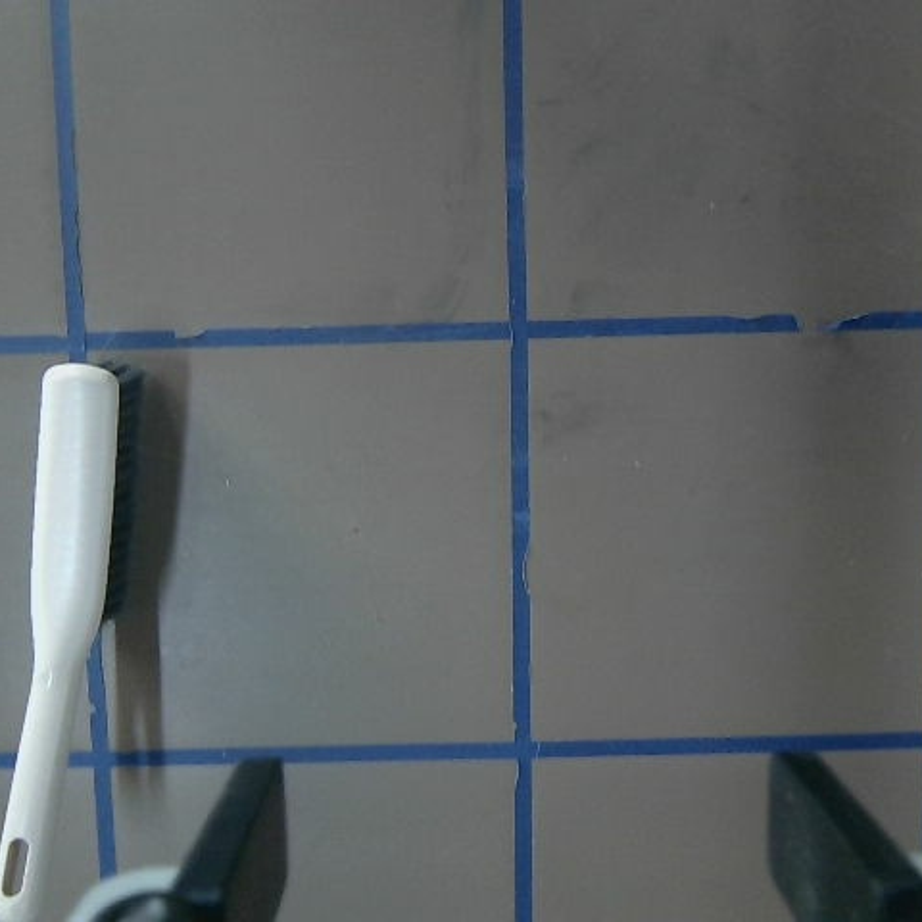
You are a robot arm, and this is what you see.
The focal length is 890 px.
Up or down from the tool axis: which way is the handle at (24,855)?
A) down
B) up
A

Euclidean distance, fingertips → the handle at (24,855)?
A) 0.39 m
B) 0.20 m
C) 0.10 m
A

